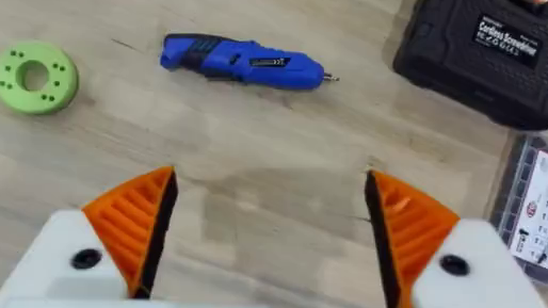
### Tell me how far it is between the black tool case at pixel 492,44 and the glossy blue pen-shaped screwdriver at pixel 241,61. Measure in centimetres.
roughly 32.2 cm

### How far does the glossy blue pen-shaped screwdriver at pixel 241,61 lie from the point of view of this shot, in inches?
That's 18.7 in.

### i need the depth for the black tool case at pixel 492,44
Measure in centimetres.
51.1 cm.

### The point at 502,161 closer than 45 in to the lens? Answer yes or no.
Yes.

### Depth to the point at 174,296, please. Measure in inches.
19.1 in, roughly.

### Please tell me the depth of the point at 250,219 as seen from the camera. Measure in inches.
The camera is 19.9 in from the point at 250,219.

